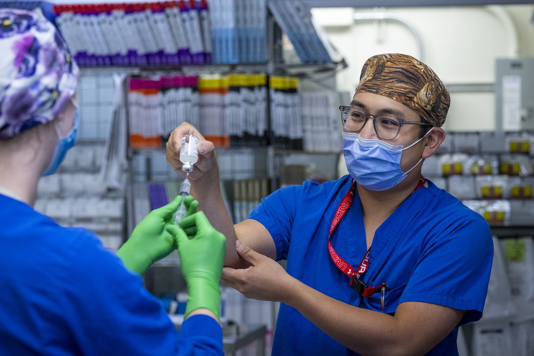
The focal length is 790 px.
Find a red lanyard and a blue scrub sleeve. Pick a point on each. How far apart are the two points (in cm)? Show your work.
Red lanyard: pixel (365, 259), depth ~ 183.9 cm
Blue scrub sleeve: pixel (455, 267), depth ~ 170.6 cm
Difference across the image ~ 17.8 cm
Depth difference = 183.9 - 170.6 = 13.3 cm
Total distance = sqrt(difference across the image**2 + depth difference**2) = sqrt(17.8**2 + 13.3**2) = 22.2 cm
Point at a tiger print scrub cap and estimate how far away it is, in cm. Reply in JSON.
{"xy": [407, 84], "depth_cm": 184.7}
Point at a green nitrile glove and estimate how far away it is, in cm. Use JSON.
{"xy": [200, 261], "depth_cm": 148.3}
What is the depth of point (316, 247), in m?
1.900
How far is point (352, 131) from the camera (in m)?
1.930
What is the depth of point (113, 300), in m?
1.302
